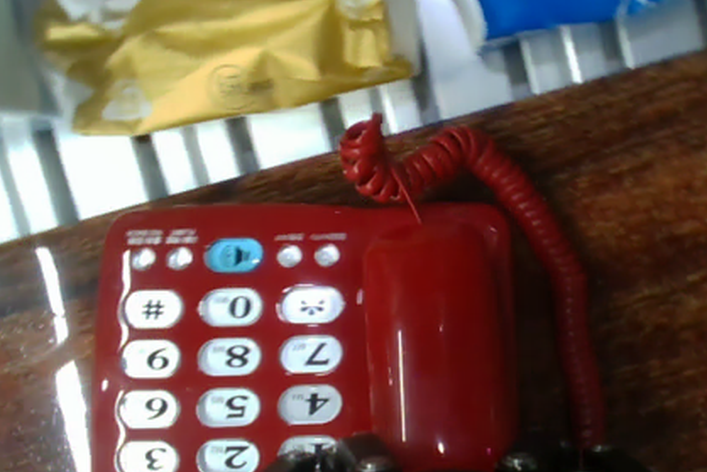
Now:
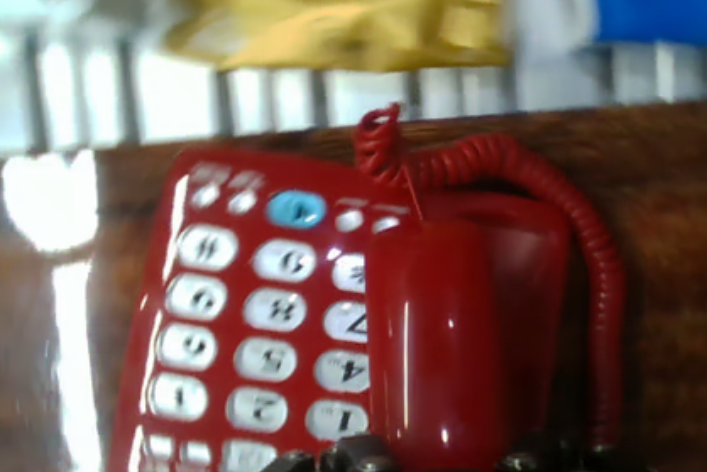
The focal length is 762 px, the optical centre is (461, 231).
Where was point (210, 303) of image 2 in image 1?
[165, 363]
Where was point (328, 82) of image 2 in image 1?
[247, 126]
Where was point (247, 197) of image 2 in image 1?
[184, 252]
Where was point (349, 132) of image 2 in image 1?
[277, 173]
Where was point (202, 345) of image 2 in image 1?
[163, 406]
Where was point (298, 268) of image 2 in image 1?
[246, 311]
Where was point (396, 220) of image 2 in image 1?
[335, 247]
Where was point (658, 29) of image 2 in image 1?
[548, 15]
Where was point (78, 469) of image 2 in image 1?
out of view
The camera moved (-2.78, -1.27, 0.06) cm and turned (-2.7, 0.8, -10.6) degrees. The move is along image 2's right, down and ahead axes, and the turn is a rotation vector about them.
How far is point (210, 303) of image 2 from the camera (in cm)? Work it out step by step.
Match in image 1: (165, 363)
Lens distortion: small
Without the rotation = (165, 363) rotated by (2.7, -0.8, 10.6) degrees = (138, 270)
Parallax in x = 138 − 210 = -72 px
Pixels from centre = 138 − 461 = -323 px
Depth = (focal length × move right − pixels from centre × move ahead) / parallax = (762 × (-2.78) − (-323) × 0.06) / (-72) = (-2118.36 − (-19.38)) / (-72) = -2098.98 / (-72) = 29.2 cm
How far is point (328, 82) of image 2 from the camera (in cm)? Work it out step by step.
Match in image 1: (247, 126)
Lens distortion: small
Without the rotation = (247, 126) rotated by (2.7, -0.8, 10.6) degrees = (260, 50)
Parallax in x = 260 − 328 = -68 px
Pixels from centre = 260 − 461 = -201 px
Depth = (focal length × move right − pixels from centre × move ahead) / parallax = (762 × (-2.78) − (-201) × 0.06) / (-68) = (-2118.36 − (-12.06)) / (-68) = -2106.3 / (-68) = 31.0 cm
